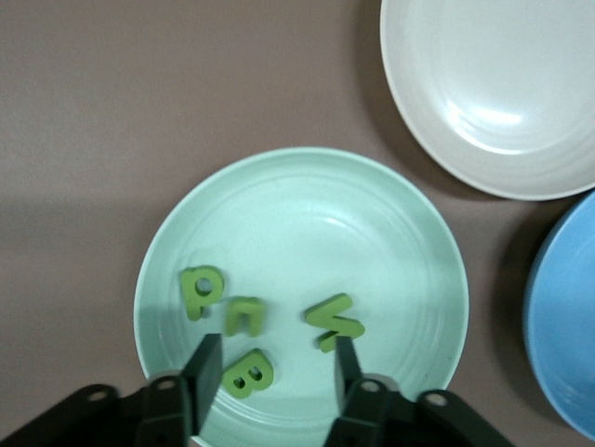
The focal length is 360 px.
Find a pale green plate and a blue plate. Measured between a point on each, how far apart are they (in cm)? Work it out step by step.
Pale green plate: pixel (300, 225), depth ≈ 22.2 cm
Blue plate: pixel (561, 291), depth ≈ 23.2 cm
Gap in the image plane ≈ 17.4 cm
Depth gap = 23.2 - 22.2 = 1.0 cm
Straight-line distance = sqrt(gap in the image plane^2 + depth gap^2) = sqrt(17.4^2 + 1.0^2) = 17.4 cm
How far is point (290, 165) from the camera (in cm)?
20.7
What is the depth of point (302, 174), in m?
0.212
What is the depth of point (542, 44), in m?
0.221
